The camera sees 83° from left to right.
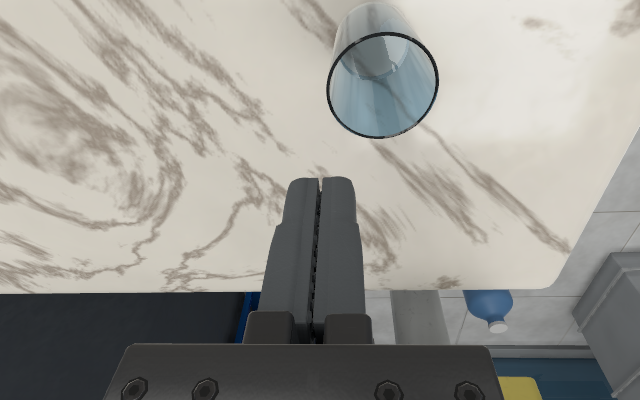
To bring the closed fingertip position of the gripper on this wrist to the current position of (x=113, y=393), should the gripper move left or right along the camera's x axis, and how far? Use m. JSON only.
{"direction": "left", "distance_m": 0.037}

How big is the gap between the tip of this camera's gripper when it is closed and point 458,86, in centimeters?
22.8

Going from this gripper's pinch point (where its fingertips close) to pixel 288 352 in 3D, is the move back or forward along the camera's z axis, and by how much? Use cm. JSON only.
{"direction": "back", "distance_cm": 6.3}

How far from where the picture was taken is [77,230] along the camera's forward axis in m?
0.443

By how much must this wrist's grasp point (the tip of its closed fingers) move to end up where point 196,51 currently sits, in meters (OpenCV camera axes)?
(-0.101, -0.119, 0.165)

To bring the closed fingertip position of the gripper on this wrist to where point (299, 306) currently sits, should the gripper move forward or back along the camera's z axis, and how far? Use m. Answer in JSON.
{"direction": "back", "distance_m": 0.043}

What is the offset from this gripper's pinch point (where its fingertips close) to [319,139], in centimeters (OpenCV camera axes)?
(-0.1, -5.5, 21.3)

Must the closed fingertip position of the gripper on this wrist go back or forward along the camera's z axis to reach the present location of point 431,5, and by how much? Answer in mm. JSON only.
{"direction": "forward", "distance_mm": 136}

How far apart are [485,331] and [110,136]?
7.585ft

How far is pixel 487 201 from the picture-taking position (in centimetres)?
38.3

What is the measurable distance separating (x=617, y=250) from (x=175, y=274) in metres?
1.950

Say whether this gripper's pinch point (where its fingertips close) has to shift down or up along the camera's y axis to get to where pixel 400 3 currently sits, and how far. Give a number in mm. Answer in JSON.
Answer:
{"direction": "up", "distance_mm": 142}

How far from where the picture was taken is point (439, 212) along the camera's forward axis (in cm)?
39.6

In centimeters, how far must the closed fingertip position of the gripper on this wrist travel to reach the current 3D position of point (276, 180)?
25.3

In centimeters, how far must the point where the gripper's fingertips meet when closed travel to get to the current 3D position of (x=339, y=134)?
21.8

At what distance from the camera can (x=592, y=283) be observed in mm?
1798

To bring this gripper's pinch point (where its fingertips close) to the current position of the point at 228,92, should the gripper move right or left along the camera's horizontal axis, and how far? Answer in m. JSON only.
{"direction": "left", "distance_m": 0.081}

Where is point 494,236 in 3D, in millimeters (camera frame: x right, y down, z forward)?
(199, 42, 416)

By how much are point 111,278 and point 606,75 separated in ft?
1.957

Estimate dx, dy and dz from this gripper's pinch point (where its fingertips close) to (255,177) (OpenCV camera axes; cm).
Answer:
(-6.8, -2.1, 24.6)
